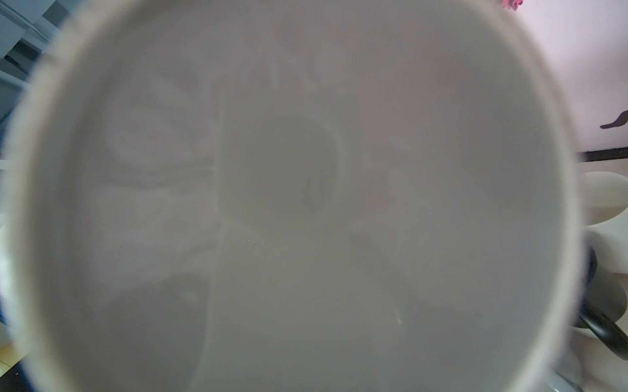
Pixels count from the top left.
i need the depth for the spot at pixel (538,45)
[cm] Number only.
35.0
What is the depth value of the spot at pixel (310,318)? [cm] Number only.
7.9
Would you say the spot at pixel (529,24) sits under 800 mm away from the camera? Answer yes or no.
Yes.
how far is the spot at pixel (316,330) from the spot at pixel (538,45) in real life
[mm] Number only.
528
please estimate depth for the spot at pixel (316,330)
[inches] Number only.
2.9
